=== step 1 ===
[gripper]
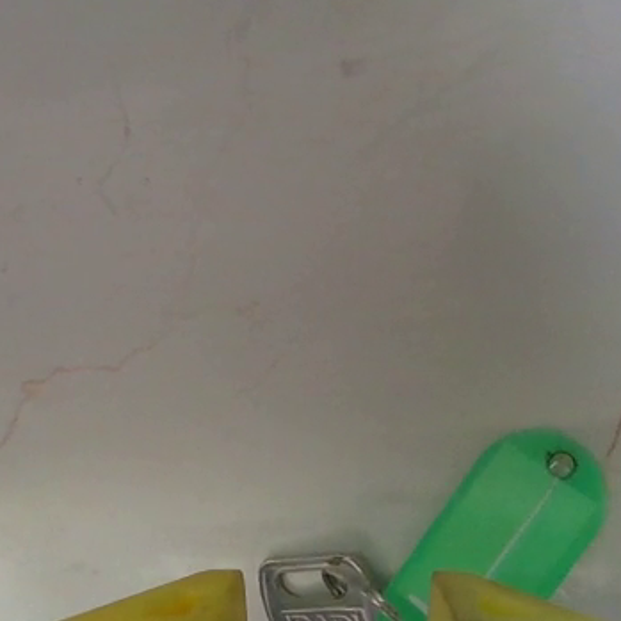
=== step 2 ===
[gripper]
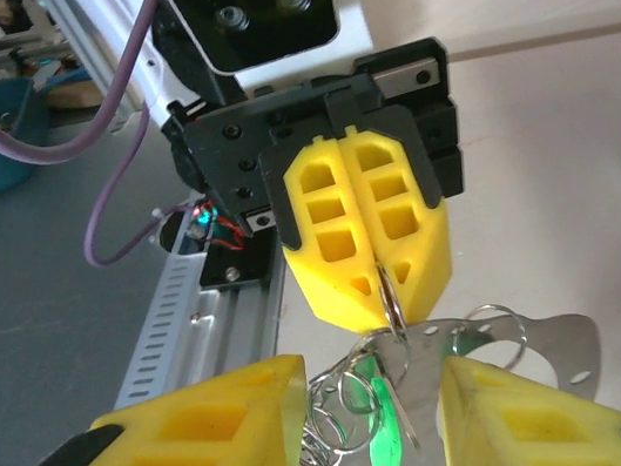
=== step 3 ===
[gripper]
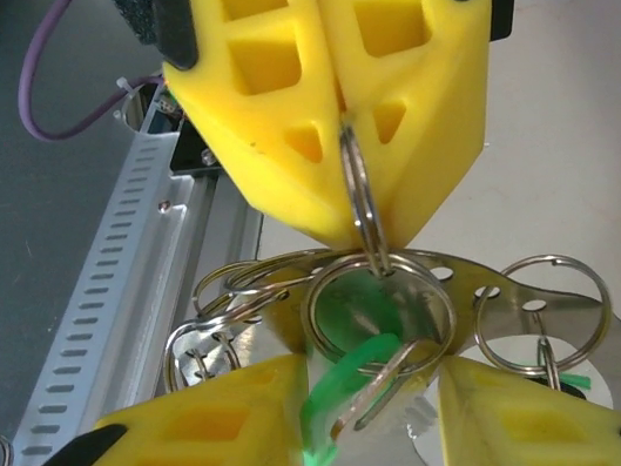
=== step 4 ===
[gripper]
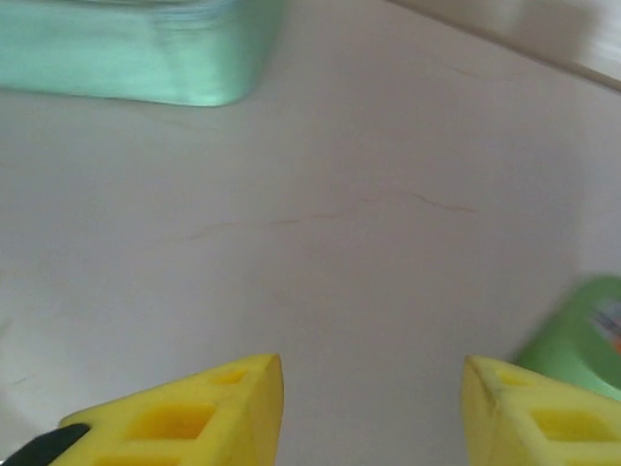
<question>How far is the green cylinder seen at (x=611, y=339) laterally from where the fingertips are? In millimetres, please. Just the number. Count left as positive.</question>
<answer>-86</answer>
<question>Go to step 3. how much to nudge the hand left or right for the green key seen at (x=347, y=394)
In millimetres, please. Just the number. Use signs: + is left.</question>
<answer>5</answer>
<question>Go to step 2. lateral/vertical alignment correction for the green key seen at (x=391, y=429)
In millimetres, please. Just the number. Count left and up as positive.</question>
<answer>(-5, -37)</answer>
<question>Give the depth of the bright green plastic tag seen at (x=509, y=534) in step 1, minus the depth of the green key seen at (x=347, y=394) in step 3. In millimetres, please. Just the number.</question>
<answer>23</answer>
